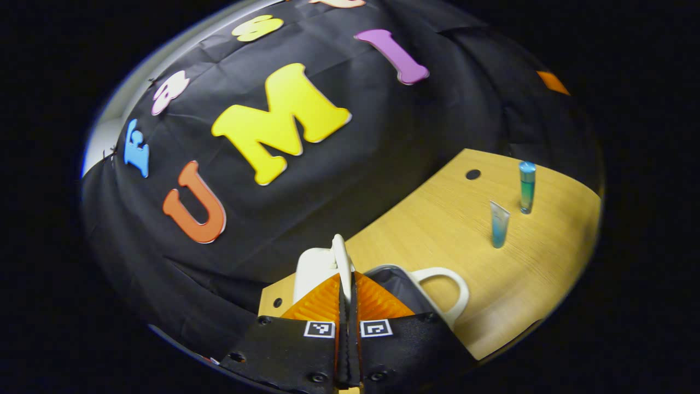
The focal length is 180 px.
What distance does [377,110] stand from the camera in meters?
0.45

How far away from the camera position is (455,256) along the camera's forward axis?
1.048 feet

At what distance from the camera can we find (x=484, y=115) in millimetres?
472

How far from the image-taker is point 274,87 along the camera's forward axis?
1.224 ft

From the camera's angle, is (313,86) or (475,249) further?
(313,86)

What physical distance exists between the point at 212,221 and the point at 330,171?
1.591ft

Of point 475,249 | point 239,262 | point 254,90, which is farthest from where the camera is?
point 239,262

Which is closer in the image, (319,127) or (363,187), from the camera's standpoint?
(319,127)

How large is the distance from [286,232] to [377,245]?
29.9cm

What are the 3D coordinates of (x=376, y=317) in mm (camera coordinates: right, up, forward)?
(15, -72, 74)

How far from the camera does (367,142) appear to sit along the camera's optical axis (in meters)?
0.48

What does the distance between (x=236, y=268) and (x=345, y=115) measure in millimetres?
768

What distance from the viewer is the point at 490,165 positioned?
43.4 cm

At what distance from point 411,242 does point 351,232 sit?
0.23 metres

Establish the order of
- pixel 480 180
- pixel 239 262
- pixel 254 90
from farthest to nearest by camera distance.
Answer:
pixel 239 262 → pixel 480 180 → pixel 254 90

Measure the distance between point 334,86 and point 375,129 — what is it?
0.19 meters

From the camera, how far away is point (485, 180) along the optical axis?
1.353ft

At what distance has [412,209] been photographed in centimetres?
53.2

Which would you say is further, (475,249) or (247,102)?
(247,102)

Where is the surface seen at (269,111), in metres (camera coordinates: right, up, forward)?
(-0.224, 0.286, 0.402)

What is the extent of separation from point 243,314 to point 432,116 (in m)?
1.29

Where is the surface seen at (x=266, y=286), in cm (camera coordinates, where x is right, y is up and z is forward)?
(-36.9, -44.2, 64.0)

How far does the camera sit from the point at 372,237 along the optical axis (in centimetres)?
53.7
